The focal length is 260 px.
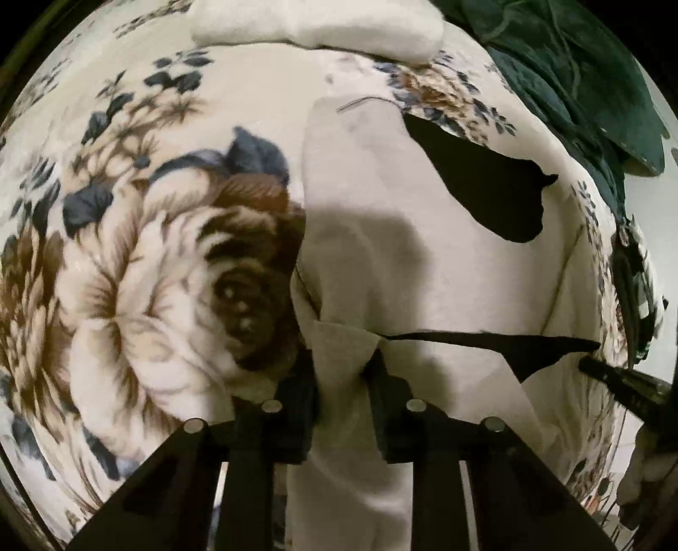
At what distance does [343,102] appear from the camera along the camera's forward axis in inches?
6.34

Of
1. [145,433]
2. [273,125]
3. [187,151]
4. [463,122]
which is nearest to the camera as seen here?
[145,433]

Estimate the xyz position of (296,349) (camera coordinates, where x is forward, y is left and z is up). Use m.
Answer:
(0.127, 0.022, -0.032)

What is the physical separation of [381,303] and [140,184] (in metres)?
0.157

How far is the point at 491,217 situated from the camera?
17.8 centimetres

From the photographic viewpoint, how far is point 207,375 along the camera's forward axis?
0.363ft

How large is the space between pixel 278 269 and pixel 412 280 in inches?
2.89

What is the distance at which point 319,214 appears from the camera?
0.136 m

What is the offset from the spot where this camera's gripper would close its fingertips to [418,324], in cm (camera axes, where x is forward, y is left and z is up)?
(0.7, -4.3, 1.4)

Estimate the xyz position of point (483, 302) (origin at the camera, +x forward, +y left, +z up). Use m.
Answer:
(0.161, -0.098, -0.011)

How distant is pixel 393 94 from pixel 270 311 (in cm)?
20.7

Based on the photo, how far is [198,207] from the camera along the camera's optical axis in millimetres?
123

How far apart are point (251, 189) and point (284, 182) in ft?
0.067

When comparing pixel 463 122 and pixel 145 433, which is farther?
pixel 463 122

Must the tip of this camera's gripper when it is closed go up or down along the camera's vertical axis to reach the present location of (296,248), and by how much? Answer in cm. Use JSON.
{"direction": "up", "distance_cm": 5.5}

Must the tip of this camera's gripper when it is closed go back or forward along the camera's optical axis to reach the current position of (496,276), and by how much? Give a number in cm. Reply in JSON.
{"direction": "forward", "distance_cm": 3.9}

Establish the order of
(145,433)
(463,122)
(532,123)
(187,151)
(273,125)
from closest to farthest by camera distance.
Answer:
(145,433) → (187,151) → (273,125) → (463,122) → (532,123)

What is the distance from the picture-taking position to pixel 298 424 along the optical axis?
7.4cm

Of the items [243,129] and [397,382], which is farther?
[243,129]

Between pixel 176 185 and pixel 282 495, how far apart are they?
183 mm

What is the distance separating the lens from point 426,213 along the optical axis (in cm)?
15.7

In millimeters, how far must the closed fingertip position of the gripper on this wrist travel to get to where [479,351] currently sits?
87

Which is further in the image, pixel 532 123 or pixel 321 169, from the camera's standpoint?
pixel 532 123

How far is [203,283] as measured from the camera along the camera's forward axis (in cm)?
11.8

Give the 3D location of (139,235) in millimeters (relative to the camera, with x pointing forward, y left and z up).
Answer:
(109, 111, 28)

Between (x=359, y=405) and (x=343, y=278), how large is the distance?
0.201ft

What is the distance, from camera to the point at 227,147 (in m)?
0.133
